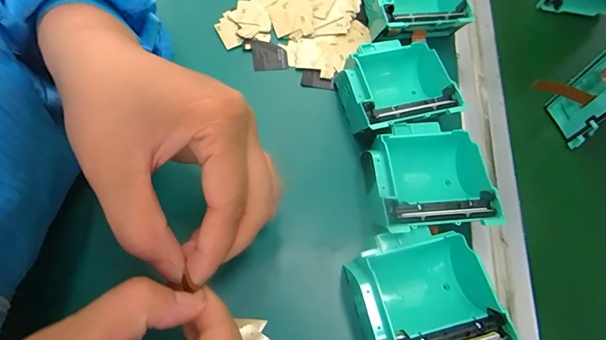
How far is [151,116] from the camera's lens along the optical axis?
0.509 ft

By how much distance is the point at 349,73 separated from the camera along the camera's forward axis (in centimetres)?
27.2

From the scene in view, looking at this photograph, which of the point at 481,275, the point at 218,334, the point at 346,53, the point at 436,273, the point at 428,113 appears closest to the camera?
the point at 218,334

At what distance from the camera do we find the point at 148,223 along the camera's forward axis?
0.16m

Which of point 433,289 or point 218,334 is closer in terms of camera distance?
point 218,334

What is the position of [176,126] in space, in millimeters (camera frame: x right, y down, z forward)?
(-53, -18, 156)

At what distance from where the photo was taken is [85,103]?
0.523 ft

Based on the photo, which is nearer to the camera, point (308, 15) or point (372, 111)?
point (372, 111)

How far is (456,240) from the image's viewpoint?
226mm

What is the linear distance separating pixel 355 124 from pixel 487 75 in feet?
0.43

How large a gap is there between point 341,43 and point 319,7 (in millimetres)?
38

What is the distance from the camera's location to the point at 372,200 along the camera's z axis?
0.26 meters

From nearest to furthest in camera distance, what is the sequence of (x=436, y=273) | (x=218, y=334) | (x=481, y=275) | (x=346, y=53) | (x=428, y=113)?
1. (x=218, y=334)
2. (x=481, y=275)
3. (x=436, y=273)
4. (x=428, y=113)
5. (x=346, y=53)

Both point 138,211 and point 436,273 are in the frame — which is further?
point 436,273

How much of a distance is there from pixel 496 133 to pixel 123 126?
272mm

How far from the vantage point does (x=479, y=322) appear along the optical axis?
0.677 feet

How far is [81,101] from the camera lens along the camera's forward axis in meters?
0.16

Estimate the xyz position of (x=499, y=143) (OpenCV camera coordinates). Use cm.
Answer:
(15.7, -2.2, 29.5)

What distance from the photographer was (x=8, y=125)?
164 mm

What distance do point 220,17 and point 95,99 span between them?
0.21 m

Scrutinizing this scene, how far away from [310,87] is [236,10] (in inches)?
4.12

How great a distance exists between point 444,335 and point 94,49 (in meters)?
0.23

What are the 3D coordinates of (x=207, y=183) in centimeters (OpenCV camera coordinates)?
(-4.2, 0.6, 16.3)
